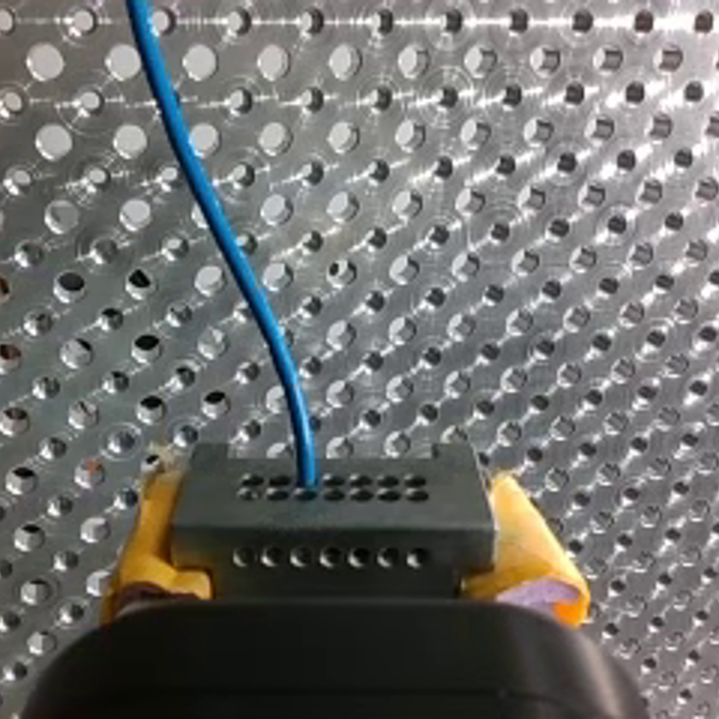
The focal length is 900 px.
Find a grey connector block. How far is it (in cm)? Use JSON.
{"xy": [387, 531], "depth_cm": 11.3}
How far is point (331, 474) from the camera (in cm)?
12.5
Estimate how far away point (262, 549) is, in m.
0.114
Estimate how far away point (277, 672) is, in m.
0.077
